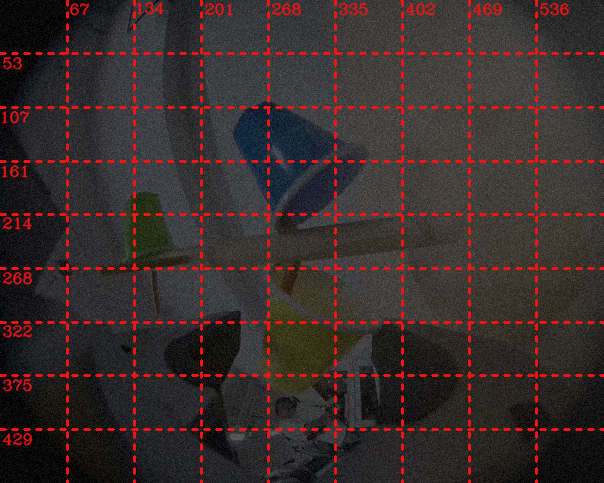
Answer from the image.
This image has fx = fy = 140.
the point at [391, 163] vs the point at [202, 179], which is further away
the point at [202, 179]
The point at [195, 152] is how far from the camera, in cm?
Approximately 56.6 cm.
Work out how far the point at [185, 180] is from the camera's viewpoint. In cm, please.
53.3 cm from the camera.
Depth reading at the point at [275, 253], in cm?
8.2 cm or so.
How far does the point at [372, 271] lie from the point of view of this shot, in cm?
Its depth is about 36.7 cm.
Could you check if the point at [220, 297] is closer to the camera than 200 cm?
yes
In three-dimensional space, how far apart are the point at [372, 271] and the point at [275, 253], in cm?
That's roughly 35.8 cm.
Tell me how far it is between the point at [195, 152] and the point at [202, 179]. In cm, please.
~15.4 cm
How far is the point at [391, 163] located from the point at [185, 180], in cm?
They're about 80.2 cm apart.
